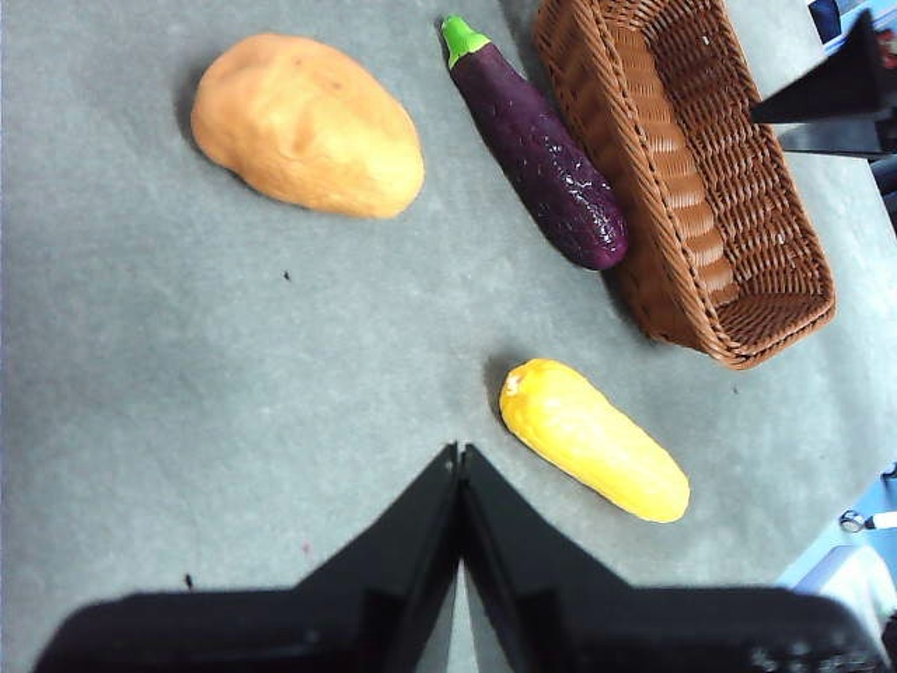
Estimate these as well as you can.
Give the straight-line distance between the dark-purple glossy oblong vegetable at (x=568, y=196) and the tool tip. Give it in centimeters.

approx. 24.9 cm

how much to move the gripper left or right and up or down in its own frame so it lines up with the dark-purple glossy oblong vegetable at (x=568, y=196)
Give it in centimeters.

6.0 cm to the right / 2.2 cm up

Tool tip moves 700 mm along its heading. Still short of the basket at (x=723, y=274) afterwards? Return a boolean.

false

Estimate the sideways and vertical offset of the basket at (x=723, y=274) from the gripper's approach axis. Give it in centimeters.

19.8 cm to the right / 5.1 cm down

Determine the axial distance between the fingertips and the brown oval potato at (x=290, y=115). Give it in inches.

approx. 5.1 in

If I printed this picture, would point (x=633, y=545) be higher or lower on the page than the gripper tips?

lower

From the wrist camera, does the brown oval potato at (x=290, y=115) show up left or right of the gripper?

left

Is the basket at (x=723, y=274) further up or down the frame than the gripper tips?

up

